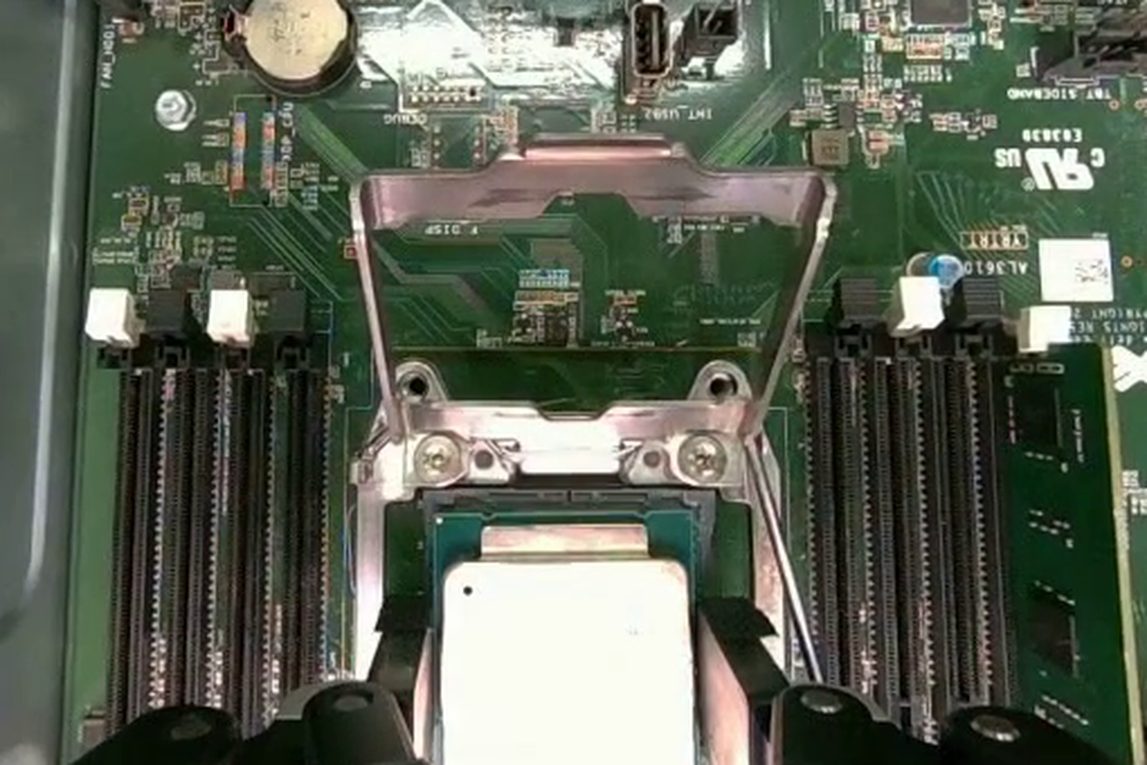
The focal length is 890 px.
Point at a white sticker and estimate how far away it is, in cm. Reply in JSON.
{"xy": [1076, 273], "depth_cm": 16.3}
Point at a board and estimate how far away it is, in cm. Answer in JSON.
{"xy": [891, 37], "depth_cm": 17.0}
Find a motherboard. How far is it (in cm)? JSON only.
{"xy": [990, 408], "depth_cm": 15.5}
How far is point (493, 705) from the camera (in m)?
0.141
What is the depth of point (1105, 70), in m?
0.165
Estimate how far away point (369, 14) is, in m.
0.172
